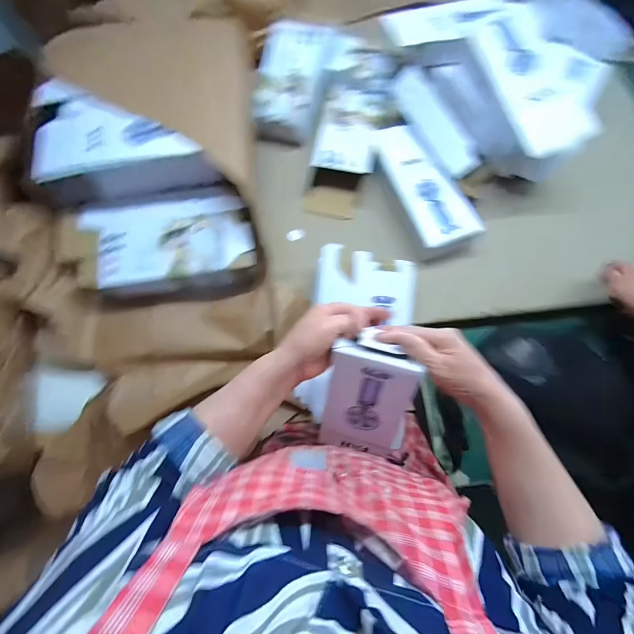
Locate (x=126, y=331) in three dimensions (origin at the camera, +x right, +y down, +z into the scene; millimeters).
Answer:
(-303, 23, 523)

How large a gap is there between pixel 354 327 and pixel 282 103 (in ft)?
1.67

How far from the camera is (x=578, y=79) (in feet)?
1.85

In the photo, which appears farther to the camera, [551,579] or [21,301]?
[21,301]

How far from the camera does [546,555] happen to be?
0.30 m

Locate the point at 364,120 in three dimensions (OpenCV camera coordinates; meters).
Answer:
(0.089, -0.369, 0.621)

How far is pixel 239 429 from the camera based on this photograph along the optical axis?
0.34m

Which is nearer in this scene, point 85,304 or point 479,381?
point 479,381

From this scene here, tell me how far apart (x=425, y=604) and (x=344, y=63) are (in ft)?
2.63

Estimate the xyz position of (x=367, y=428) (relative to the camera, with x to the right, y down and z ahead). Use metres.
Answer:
(0.064, 0.142, 0.422)

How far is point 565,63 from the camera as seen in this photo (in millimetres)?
568

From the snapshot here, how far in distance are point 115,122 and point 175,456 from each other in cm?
46.5

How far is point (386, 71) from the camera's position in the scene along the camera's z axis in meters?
0.65

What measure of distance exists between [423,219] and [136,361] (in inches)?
20.95

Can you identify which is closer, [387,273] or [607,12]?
[387,273]

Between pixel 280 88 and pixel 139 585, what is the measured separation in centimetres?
73.6

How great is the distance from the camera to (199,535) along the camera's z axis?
0.21 m

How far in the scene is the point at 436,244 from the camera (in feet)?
1.81

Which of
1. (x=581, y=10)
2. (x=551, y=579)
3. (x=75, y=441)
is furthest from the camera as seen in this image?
(x=581, y=10)

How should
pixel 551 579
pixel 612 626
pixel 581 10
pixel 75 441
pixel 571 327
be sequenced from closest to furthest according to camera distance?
pixel 612 626, pixel 551 579, pixel 75 441, pixel 571 327, pixel 581 10

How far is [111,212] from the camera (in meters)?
0.51

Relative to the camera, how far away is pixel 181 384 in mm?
532
